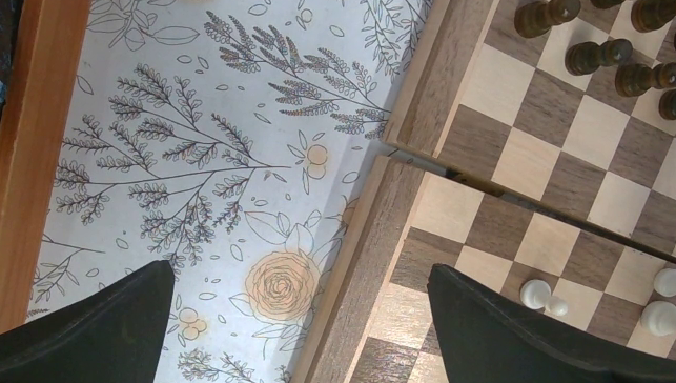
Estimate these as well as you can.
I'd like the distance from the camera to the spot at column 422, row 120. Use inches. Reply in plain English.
Somewhere near 8.5 inches.
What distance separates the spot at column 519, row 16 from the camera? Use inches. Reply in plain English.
Its depth is about 8.6 inches.
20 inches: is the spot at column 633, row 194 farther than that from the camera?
No
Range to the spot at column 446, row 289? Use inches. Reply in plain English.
5.3 inches, roughly.
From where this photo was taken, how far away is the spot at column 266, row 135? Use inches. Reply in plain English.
The depth is 8.9 inches.
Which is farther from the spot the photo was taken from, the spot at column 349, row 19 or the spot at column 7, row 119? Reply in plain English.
The spot at column 349, row 19 lies farther out.
